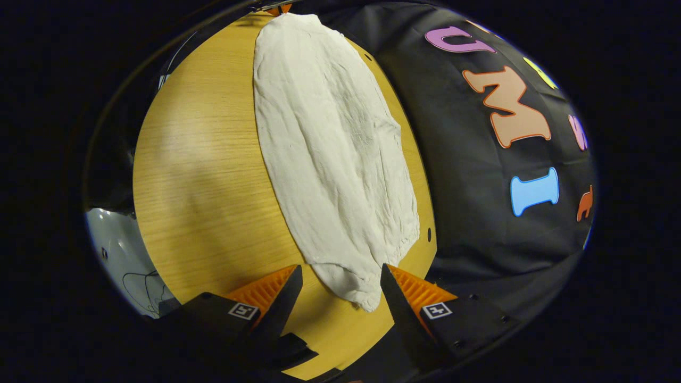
### what is distance of the point at (313, 230) to the camera
5.9 in.

### what is distance of the point at (308, 235) to the camera
5.8 in.

### what is distance of the point at (268, 236) to the camera
4.8 in.

### what is distance of the point at (297, 194) to the camera
5.6 in.

### what is distance of the point at (455, 185) to the camera
20.3 in.

